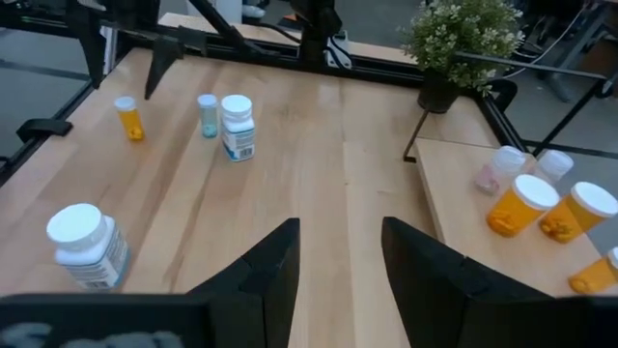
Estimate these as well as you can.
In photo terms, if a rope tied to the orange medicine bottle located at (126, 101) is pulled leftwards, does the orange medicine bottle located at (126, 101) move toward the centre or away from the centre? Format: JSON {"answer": "away from the centre"}
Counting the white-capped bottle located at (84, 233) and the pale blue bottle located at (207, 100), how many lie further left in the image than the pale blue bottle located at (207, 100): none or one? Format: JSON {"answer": "one"}
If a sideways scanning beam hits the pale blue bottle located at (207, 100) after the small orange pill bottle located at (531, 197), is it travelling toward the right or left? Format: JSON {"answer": "left"}
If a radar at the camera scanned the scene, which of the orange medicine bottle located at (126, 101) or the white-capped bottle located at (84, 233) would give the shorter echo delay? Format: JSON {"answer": "the white-capped bottle"}
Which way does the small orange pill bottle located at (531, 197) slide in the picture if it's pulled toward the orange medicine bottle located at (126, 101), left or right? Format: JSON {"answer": "left"}
